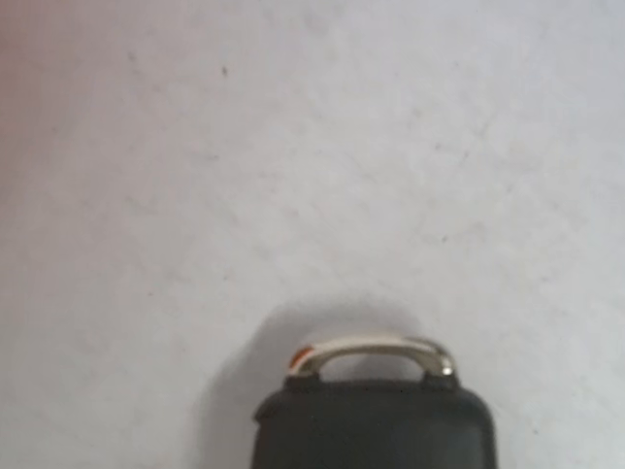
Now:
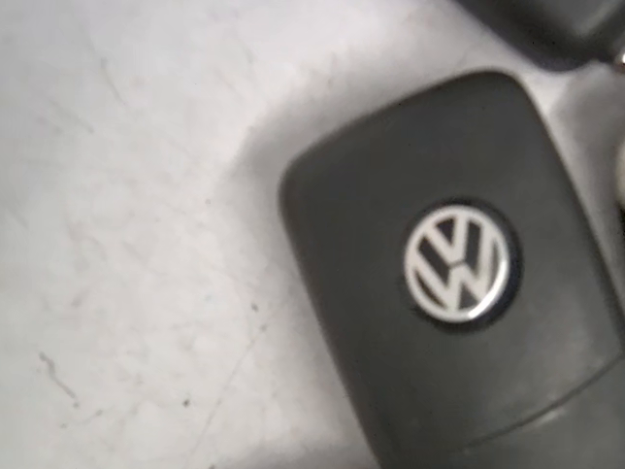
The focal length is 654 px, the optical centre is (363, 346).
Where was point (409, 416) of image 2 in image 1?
out of view
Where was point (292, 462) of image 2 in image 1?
out of view
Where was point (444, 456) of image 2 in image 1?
out of view
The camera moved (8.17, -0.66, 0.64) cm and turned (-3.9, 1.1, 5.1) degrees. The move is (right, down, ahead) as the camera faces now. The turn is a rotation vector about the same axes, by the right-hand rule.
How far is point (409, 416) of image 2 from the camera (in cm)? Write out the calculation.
In image 1: out of view, so can't triangulate
Estimated depth ≈ 7.4 cm
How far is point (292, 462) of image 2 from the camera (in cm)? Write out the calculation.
In image 1: out of view, so can't triangulate
Estimated depth ≈ 9.1 cm
